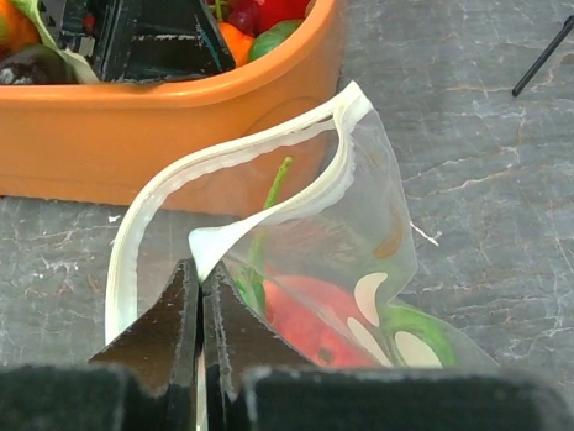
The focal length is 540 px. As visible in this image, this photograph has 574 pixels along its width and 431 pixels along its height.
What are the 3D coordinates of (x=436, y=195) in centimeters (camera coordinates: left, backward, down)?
(-10.7, -41.2, -1.5)

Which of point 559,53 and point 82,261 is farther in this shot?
point 559,53

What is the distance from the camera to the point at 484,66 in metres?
0.476

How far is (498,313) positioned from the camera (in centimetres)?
36.0

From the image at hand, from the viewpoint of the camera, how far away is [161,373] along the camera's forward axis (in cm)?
7.2

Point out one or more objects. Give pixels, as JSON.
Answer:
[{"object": "zipper", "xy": [206, 158]}, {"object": "zip-top bag", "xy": [341, 246]}]

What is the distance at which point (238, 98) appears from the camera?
27.8 cm

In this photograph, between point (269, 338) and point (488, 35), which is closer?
point (269, 338)

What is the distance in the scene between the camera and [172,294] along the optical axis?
0.112 m

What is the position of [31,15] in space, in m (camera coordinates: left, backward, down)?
(0.175, -0.343, -0.138)

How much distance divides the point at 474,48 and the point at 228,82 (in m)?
0.305

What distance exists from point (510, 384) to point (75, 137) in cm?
32.7

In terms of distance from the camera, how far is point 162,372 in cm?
7.3

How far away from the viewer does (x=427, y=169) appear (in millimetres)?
425

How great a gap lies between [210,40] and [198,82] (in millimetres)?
29

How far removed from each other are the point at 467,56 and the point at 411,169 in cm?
13.2

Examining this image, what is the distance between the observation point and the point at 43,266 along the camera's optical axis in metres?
0.419
